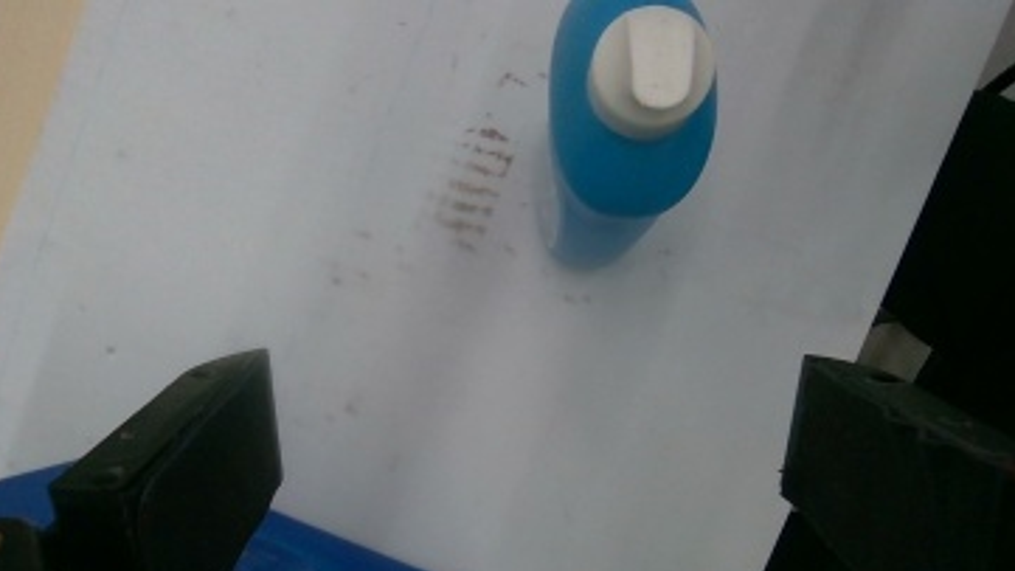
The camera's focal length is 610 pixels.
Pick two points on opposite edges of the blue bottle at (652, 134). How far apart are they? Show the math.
Actual size: about 4.8 cm
Endpoints: (552, 131), (712, 136)
Apparent size = sqrt((712 - 552)^2 + (136 - 131)^2) = 160 px
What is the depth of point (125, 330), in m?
0.38
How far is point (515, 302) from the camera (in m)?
0.35
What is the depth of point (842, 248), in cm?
34.1
